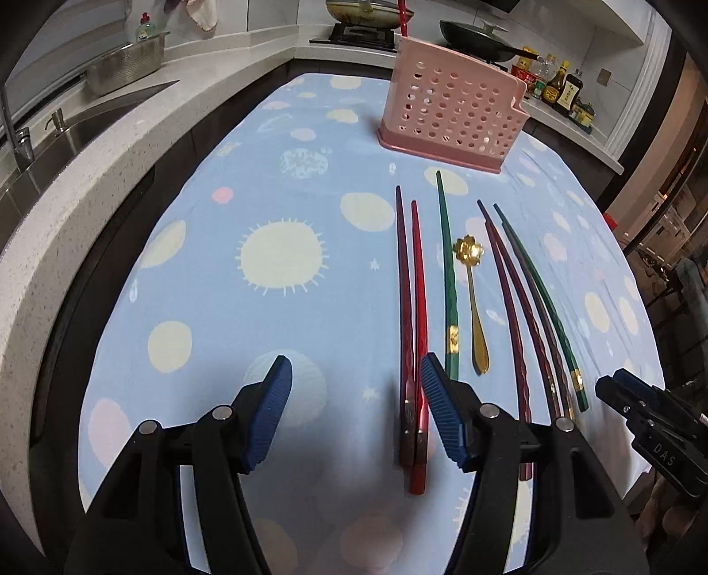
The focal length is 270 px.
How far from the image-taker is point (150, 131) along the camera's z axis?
0.601 ft

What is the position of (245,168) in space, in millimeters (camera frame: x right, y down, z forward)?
(-110, -119, 239)

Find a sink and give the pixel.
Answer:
[66, 128]

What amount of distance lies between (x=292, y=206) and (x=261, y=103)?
290mm

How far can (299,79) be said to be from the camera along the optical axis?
42.7 centimetres

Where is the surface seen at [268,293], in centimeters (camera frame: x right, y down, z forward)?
(-5.7, 0.4, 17.4)

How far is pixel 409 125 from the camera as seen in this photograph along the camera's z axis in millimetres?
277

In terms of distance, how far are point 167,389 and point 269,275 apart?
103mm

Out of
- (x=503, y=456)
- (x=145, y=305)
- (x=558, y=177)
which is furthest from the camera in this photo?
(x=558, y=177)

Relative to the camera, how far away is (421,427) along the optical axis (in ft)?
0.454

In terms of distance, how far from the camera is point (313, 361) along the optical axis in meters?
0.155

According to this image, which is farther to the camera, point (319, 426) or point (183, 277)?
point (183, 277)

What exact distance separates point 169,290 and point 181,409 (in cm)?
8.4

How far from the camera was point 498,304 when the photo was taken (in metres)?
0.199

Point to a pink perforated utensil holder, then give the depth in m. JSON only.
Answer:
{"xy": [451, 119], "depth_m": 0.265}

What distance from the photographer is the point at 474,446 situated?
0.065 m

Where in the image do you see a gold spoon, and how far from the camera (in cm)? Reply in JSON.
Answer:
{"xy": [473, 291], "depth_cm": 20.2}

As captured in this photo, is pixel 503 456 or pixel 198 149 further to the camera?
pixel 198 149

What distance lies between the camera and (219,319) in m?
0.158

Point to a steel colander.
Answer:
(126,68)

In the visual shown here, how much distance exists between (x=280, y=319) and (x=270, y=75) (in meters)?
0.582
